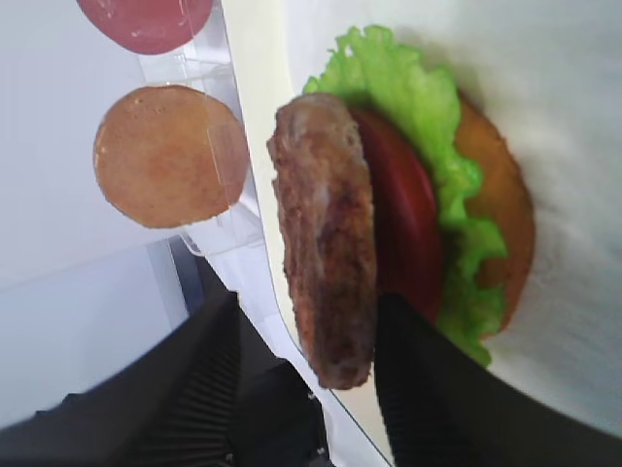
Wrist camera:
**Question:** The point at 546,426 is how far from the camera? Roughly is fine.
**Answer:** ~62 millimetres

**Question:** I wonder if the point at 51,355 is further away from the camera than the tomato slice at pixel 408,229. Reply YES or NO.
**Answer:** YES

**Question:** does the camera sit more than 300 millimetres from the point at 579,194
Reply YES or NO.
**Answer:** NO

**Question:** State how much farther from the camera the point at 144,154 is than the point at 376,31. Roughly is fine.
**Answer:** ~167 millimetres

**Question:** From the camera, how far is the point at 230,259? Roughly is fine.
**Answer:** ~512 millimetres

